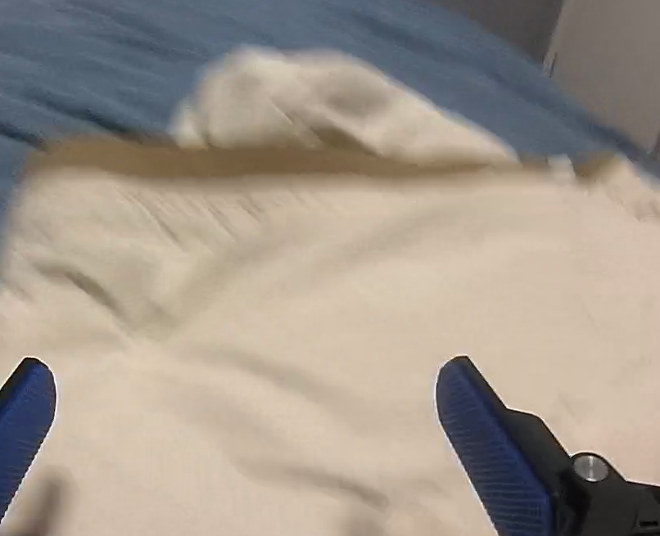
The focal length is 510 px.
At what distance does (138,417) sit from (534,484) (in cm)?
13.8

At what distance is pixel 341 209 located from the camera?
0.810 feet

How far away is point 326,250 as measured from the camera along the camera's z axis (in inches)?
9.00

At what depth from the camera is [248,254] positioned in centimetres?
21.9

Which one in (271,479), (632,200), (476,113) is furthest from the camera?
(476,113)

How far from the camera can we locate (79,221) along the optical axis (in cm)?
20.5

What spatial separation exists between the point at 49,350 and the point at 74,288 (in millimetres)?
30

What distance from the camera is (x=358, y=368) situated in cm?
19.2

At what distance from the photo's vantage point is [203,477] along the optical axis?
15.5 centimetres

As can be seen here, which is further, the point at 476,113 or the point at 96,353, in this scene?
the point at 476,113

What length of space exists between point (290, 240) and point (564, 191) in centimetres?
19.4

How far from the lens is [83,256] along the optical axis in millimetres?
195

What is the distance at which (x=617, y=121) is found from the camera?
1934mm

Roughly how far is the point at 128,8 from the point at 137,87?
0.765 ft

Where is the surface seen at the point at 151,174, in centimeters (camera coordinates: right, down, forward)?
(-8.8, -4.6, 23.4)

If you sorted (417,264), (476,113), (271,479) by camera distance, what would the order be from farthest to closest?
(476,113) → (417,264) → (271,479)

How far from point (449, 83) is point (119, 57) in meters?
0.387

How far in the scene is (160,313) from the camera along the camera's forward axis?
7.54 inches

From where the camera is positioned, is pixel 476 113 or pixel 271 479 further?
pixel 476 113

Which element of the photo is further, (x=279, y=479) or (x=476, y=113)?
(x=476, y=113)

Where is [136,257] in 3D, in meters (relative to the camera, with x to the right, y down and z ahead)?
(-0.082, -0.004, 0.202)

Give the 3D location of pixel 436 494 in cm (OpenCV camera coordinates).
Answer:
(4.0, 8.1, 16.6)

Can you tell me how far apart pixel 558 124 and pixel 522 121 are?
5.9cm
